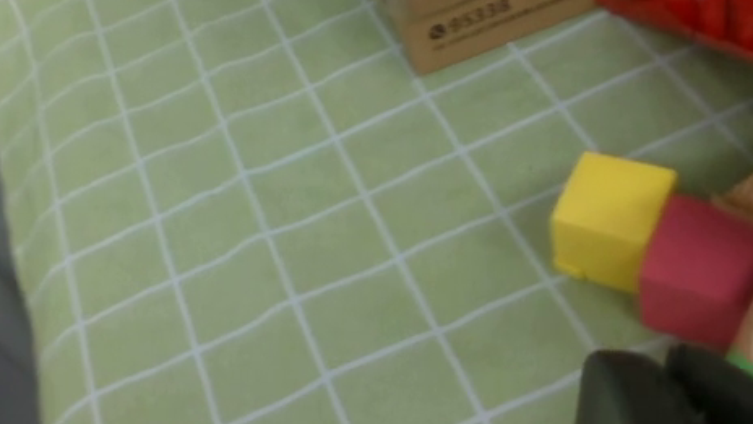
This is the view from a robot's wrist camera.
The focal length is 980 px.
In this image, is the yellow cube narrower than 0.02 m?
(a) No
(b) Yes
(a) No
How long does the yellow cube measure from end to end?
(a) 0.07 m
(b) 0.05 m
(b) 0.05 m
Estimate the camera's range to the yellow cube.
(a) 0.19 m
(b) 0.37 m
(b) 0.37 m
